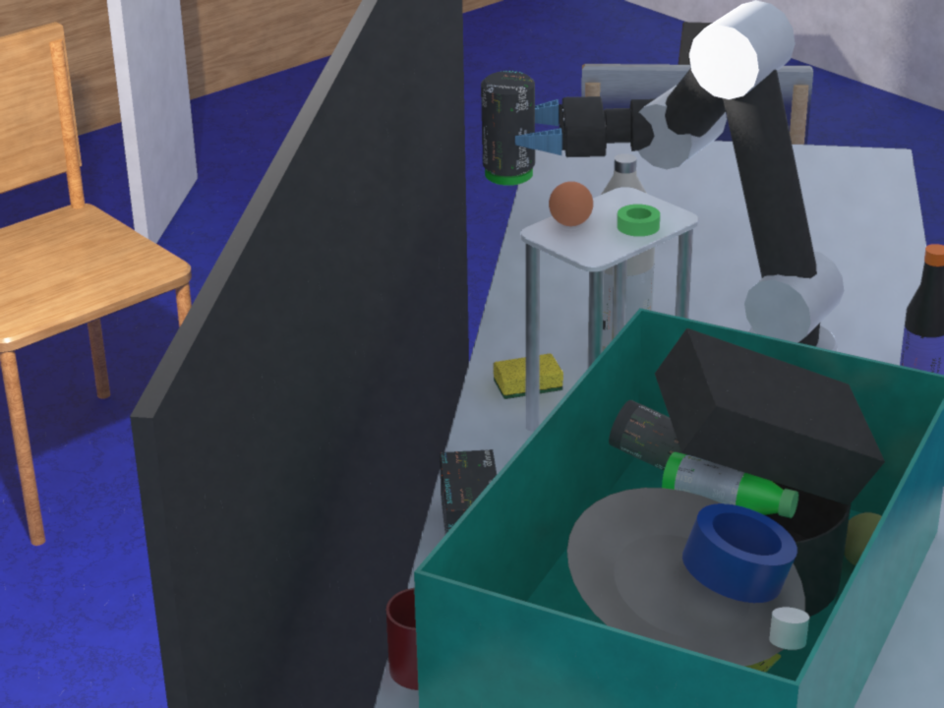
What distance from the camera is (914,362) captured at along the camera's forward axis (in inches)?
96.93

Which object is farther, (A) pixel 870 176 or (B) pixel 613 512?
(A) pixel 870 176

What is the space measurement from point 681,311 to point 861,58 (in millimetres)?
3298

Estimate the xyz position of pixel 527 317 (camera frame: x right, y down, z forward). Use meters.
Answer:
(0.072, -0.048, 2.382)

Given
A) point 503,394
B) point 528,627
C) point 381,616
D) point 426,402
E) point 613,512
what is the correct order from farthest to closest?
point 426,402
point 381,616
point 503,394
point 613,512
point 528,627

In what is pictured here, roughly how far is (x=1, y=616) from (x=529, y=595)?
5.071ft

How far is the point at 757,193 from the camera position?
8.126 feet

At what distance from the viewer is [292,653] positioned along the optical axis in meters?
2.156

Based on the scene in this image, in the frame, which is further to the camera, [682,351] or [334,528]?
[334,528]

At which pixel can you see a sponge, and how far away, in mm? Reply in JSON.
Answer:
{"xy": [515, 376], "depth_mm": 2532}

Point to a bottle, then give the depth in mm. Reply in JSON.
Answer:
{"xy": [728, 486], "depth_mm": 2044}

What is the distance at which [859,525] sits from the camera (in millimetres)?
2161

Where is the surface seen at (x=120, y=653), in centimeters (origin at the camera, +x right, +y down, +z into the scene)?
(-62.5, 53.3, 327.4)

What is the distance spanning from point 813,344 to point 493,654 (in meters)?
0.913

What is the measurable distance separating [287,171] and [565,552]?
588 millimetres

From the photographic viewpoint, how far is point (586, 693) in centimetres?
181.3

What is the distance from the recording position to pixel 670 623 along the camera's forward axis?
1883 millimetres

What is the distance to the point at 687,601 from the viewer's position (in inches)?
75.34

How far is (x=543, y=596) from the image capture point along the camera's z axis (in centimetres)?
215.5
